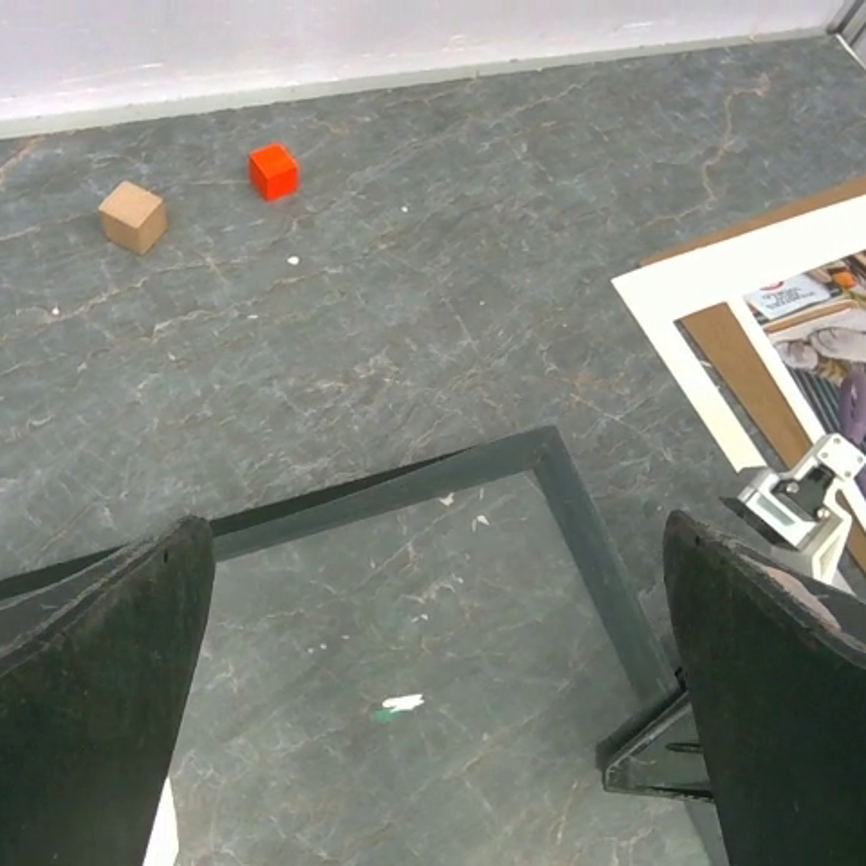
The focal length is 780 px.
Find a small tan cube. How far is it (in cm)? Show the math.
Pixel: (132, 211)
Endpoints: (119, 245), (145, 191)
Apparent span = √((145 - 119)² + (245 - 191)²) = 60 px
Real span ≈ 3.9 cm
Distance = focal length × real span / apparent span = 780 × 3.9 / 60 = 50.7 cm
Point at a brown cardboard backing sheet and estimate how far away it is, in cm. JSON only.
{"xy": [722, 341], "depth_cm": 58.9}
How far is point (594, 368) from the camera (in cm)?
55.7
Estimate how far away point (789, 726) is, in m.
0.095
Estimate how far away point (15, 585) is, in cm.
41.8
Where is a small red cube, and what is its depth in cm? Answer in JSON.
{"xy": [276, 172], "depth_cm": 54.9}
